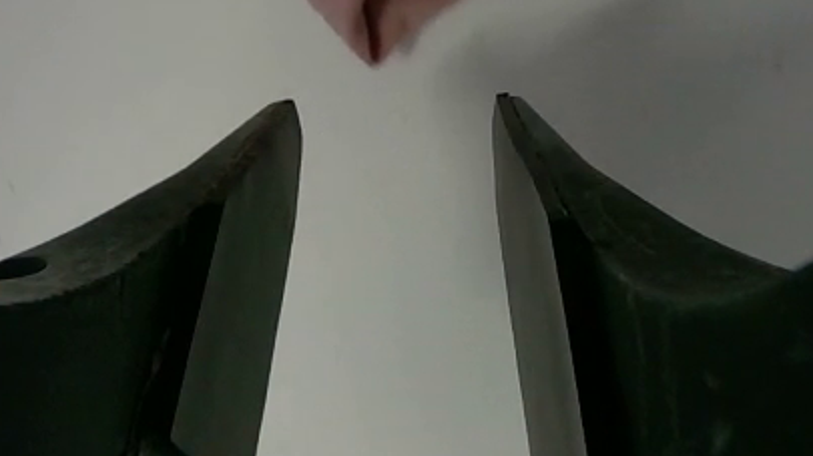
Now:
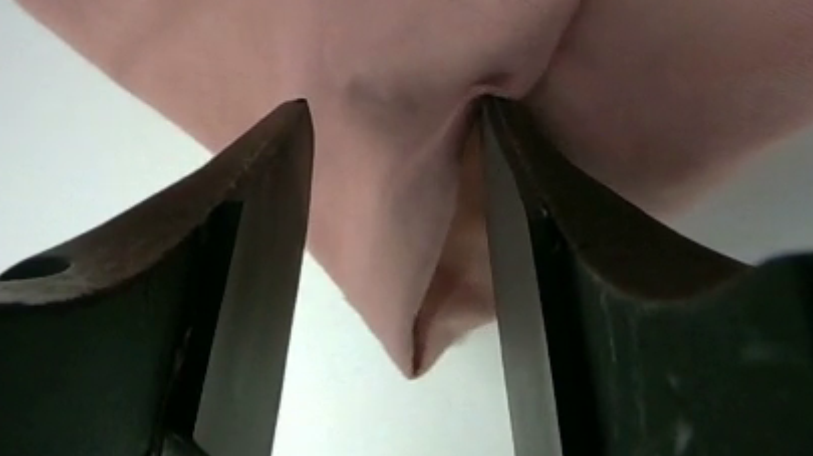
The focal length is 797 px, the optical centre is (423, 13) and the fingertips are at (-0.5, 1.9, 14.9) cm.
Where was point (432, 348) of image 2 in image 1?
[388, 33]
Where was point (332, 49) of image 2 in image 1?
out of view
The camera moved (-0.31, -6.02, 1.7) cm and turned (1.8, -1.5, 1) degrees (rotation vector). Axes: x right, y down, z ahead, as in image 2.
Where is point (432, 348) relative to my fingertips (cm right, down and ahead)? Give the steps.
In image 1: (388, 33)
Lens distortion: small
With the camera's turn undone = (388, 33) rotated by (-1.8, 1.5, -1) degrees = (409, 58)
Disparity in y = 58 - 348 = -290 px
Pixels from centre = 58 - 13 = 45 px
Depth = (focal length × move down - pixels from centre × move ahead) / disparity = (797 × (-6.02) - 45 × 1.7) / (-290) = (-4797.94 - 76.5) / (-290) = -4874.44 / (-290) = 16.8 cm
Right of the camera = (x - centre x) × depth / focal length = (432 - 423) × 16.8 / 797 = 0.2 cm
Down from the camera = (y - centre y) × depth / focal length = (348 - 13) × 16.8 / 797 = 7.1 cm
From the fingertips = (right, down, depth) - fingertips = (0.2, 7.1, 16.8) - (-0.5, 1.9, 14.9) = (0.7, 5.2, 1.9) cm
If I closed now, would that point be between the fingertips? no
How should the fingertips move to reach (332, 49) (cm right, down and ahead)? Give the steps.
In image 1: out of view, so can't triangulate
Depth by eye ≈ 15.9 cm
Right of the camera = (x - centre x) × depth / focal length = (332 - 423) × 15.9 / 797 = -1.8 cm
Down from the camera = (y - centre y) × depth / focal length = (49 - 13) × 15.9 / 797 = 0.7 cm
From the fingertips = (right, down, depth) - fingertips = (-1.8, 0.7, 15.9) - (-0.5, 1.9, 14.9) = (-1.3, -1.2, 1.0) cm
If I closed now, would that point be between the fingertips? no
